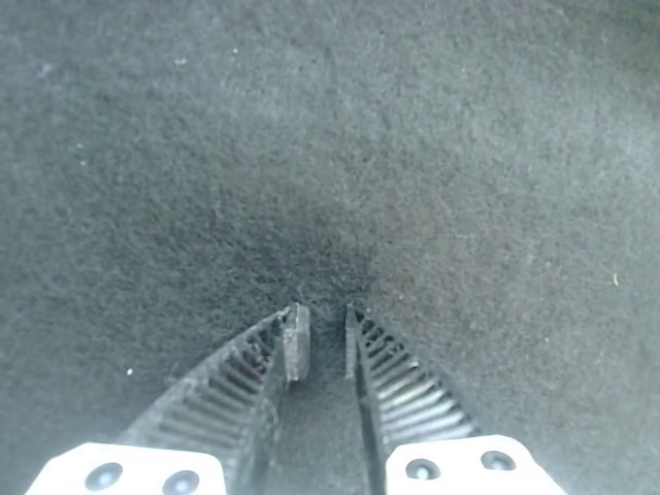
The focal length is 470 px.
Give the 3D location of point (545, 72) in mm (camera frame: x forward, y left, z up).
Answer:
(124, -58, 44)

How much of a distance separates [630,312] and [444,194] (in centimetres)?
5.8

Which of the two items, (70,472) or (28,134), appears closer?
(70,472)

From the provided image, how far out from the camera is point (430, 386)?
10.7cm

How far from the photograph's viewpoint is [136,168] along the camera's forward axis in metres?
0.13

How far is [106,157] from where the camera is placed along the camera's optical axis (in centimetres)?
12.8

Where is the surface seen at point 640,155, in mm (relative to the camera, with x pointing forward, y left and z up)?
(127, -85, 23)

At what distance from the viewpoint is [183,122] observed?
0.13m

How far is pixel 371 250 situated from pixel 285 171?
33 millimetres

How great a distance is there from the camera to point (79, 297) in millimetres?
128

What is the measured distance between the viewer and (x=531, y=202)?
13.7cm

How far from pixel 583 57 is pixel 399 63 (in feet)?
0.16

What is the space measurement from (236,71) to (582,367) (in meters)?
0.12

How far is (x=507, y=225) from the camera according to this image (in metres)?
0.14

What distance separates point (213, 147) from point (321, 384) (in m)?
0.07

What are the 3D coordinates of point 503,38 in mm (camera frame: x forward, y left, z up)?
(124, -47, 53)

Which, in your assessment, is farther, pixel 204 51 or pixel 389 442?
pixel 204 51

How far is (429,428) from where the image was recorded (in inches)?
3.83

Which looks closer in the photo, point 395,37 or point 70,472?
point 70,472

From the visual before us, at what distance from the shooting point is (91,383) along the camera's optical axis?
128mm

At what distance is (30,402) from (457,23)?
0.15 meters
